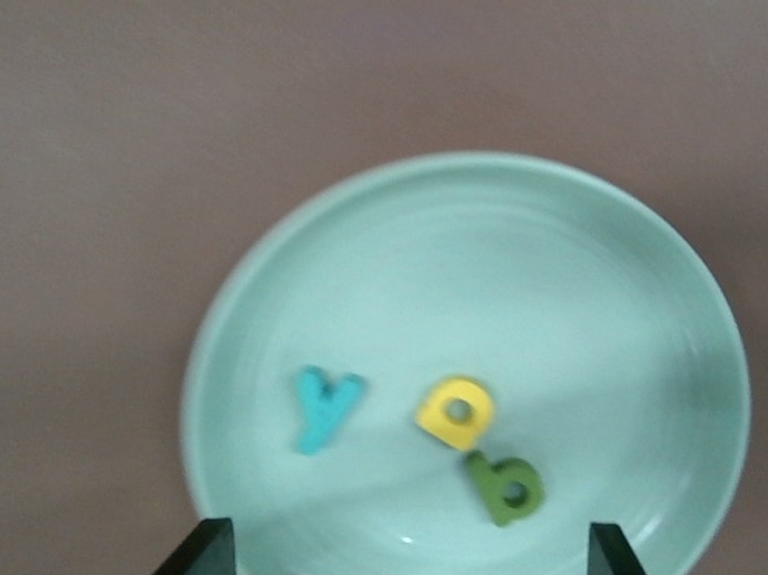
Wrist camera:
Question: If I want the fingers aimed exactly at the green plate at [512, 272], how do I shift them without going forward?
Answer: Right: 32 millimeters / up: 69 millimeters

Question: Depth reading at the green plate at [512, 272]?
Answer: 219 millimeters

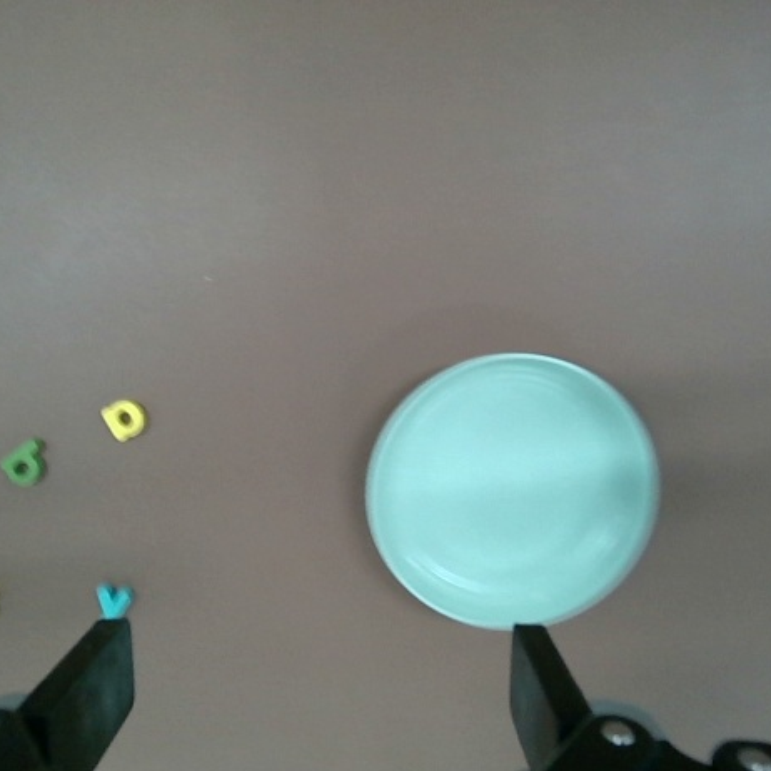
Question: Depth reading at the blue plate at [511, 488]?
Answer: 468 millimeters

